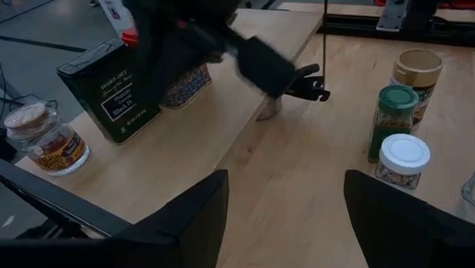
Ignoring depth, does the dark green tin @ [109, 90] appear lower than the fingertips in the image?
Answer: nope
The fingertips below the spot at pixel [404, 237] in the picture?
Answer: nope
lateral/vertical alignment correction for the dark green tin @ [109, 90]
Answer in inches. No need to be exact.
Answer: 6 inches left / 0 inches up
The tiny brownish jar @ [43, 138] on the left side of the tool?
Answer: yep
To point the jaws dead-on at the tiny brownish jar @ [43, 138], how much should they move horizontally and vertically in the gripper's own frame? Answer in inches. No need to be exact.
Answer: 8 inches left / 1 inch down
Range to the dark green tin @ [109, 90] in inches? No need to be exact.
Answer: approx. 10 inches
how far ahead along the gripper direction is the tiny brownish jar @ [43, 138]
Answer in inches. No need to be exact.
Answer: approx. 5 inches
